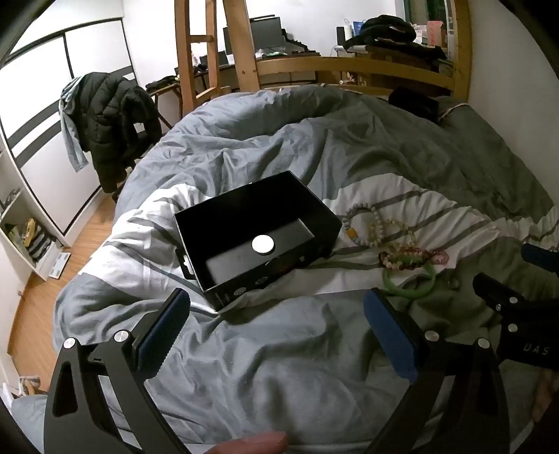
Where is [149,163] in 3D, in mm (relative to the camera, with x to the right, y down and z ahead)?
(-297, -160, 420)

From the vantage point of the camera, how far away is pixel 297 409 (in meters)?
0.137

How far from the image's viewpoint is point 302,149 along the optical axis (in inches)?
16.20

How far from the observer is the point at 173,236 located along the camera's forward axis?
268mm

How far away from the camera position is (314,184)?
1.224ft

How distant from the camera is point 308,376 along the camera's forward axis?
0.529ft

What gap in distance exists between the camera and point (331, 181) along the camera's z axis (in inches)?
13.87

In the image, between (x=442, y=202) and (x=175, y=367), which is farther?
(x=442, y=202)

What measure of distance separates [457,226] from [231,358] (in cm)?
33.5

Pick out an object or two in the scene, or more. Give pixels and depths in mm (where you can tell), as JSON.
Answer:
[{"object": "open black box", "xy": [256, 235], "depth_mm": 318}, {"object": "dark jacket", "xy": [111, 118], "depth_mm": 853}, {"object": "bracelets", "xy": [378, 227]}]

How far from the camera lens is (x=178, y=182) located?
325mm

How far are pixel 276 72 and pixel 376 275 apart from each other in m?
0.958

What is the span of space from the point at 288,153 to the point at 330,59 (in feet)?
2.336

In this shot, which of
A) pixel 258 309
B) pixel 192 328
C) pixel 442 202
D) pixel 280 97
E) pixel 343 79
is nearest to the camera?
pixel 192 328

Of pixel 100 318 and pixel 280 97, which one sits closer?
pixel 100 318

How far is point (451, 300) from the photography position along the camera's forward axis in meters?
0.200

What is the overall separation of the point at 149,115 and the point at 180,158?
0.954 metres

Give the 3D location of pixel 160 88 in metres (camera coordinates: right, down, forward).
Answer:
(-1.041, -1.290, 1.397)
